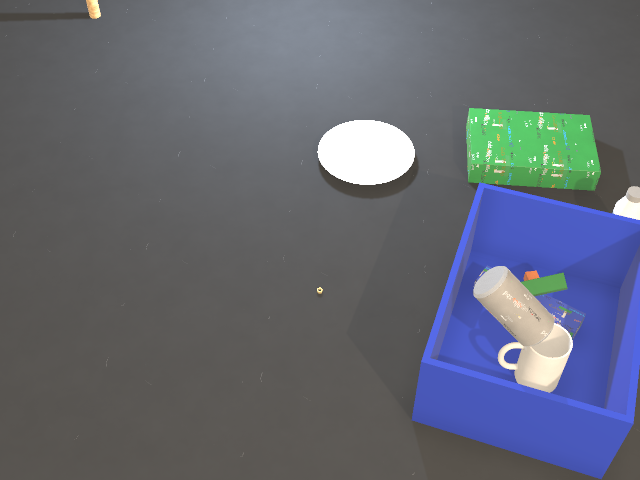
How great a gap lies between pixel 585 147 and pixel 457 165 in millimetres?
263

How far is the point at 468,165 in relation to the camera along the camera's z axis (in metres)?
1.67

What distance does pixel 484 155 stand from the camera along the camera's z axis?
1631mm

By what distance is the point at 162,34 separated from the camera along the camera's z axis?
2.02 m

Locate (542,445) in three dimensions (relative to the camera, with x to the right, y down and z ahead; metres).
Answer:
(0.337, 0.312, 1.206)

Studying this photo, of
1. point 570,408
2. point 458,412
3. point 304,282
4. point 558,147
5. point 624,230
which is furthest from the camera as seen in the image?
point 558,147

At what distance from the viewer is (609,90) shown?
1.86 meters

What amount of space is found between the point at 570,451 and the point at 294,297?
0.54m

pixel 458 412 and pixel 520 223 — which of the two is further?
pixel 520 223

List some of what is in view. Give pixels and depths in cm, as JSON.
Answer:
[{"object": "can", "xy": [513, 306], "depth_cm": 119.4}, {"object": "box", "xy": [531, 149], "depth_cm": 164.3}]

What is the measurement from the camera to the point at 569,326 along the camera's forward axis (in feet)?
4.46

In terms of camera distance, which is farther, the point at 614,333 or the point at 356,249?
the point at 356,249

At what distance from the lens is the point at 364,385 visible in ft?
4.36

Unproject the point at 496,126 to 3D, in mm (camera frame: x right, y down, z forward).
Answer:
(376, -242, 1692)

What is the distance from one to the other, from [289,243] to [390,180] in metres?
0.26

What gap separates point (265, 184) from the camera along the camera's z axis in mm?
1653

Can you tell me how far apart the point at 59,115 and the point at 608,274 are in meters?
1.22

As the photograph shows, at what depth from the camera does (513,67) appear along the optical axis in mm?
1923
